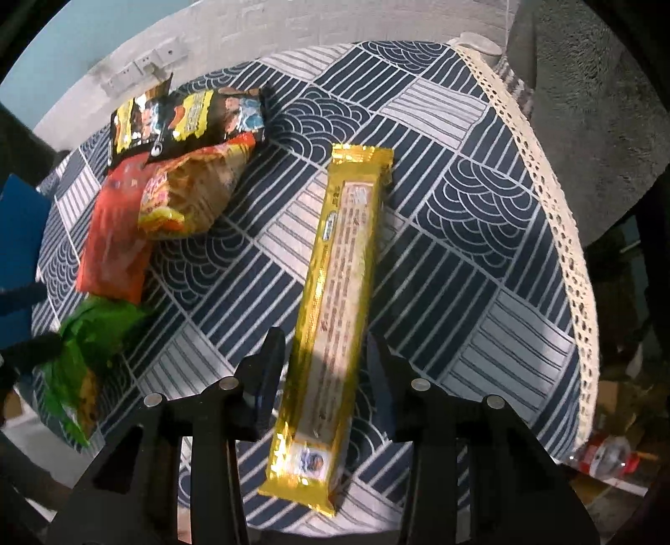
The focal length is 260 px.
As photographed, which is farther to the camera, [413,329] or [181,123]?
[181,123]

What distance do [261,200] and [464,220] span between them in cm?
14.9

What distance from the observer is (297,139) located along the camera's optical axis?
19.9 cm

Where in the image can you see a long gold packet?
(344, 260)

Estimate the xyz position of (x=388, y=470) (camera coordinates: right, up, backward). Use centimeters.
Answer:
(3.7, -11.4, -11.3)

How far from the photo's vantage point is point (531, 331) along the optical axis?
0.123m

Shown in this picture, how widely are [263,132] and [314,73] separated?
3.90 inches

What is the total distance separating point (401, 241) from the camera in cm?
16.2

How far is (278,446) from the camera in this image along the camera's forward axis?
0.112m

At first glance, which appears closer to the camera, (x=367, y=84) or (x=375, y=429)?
(x=375, y=429)

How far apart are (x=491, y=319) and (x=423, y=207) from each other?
0.087m

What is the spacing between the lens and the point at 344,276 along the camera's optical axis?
5.48 inches

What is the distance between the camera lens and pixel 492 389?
0.122 metres

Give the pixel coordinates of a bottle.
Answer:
[607,453]

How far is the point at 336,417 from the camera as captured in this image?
4.48 inches

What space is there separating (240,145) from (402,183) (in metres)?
0.128

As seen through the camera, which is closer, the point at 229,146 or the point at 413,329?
the point at 413,329

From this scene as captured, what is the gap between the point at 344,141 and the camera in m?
0.190

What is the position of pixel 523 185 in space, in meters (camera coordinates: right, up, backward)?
(0.149, 0.064, -0.143)
